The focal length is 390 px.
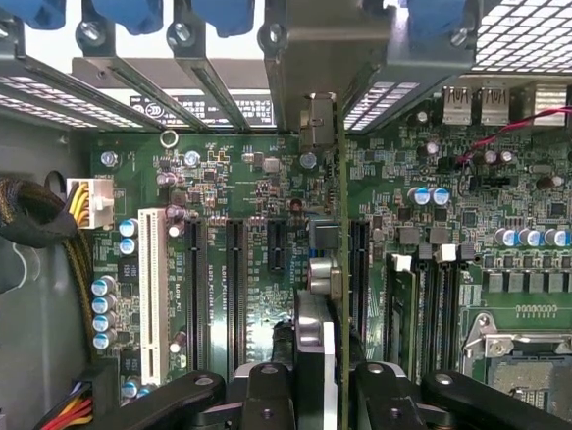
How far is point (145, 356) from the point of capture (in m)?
0.187

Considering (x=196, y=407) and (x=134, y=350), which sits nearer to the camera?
(x=196, y=407)

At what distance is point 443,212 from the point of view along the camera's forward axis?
194 millimetres

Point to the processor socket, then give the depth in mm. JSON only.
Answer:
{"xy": [534, 371], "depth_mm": 198}

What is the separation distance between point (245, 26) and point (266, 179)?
116 millimetres

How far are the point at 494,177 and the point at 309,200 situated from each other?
0.297 feet

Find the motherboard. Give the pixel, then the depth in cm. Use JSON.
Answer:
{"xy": [255, 184], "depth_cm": 19.5}

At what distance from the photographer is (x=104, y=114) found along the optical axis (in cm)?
15.2

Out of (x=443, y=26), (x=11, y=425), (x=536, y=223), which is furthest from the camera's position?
(x=536, y=223)

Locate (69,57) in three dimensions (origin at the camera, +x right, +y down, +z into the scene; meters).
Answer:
(-0.052, -0.038, 0.094)

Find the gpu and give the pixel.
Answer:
(339, 273)

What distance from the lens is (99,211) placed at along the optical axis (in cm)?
18.0

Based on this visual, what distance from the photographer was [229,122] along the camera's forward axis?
6.82 inches

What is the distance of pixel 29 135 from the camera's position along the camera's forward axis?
16.1 centimetres

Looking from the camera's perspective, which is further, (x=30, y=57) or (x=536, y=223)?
(x=536, y=223)

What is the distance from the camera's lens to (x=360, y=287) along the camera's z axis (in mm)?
193

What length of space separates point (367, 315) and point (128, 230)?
0.415ft

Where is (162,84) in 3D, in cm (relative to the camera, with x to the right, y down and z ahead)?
(-3.6, -3.8, 11.4)

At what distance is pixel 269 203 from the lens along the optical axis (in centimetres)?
19.5

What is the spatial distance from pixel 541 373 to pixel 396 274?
0.321ft
